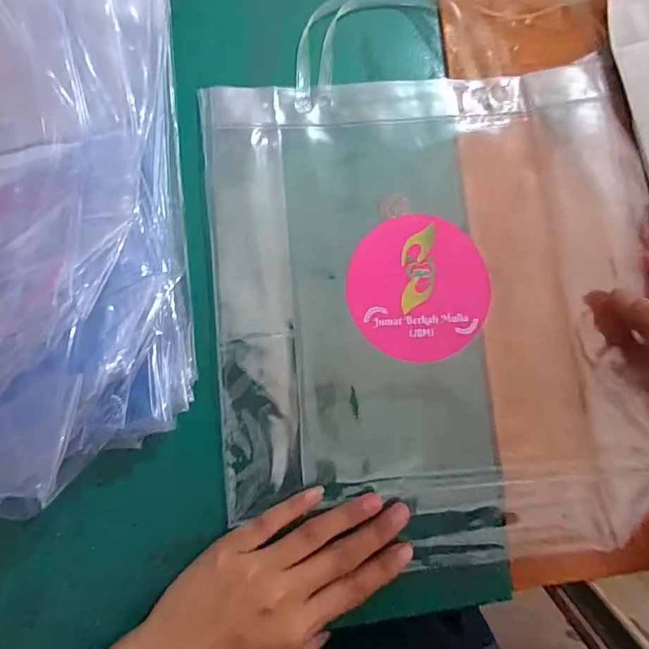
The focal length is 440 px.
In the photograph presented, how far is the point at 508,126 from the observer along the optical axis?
0.302 meters

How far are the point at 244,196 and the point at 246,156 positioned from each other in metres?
0.027

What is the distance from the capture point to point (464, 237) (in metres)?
0.302

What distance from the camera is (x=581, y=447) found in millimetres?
299

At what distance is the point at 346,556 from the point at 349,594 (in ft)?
0.061

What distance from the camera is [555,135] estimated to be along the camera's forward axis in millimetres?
301

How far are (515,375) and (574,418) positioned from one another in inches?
1.76

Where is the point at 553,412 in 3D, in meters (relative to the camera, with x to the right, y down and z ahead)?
(0.149, 0.055, 0.300)

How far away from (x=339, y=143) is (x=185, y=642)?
304 millimetres

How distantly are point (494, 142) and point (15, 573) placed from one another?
40.6cm

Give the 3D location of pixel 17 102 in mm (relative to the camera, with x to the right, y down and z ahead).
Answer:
(-163, -118, 214)

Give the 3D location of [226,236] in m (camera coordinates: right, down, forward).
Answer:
(-0.064, -0.059, 0.279)

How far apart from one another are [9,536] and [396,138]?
34.7 cm

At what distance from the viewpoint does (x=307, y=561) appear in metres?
0.267

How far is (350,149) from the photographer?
11.53 inches

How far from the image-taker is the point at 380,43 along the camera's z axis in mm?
301

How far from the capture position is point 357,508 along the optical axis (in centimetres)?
28.2

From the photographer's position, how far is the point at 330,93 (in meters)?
0.294
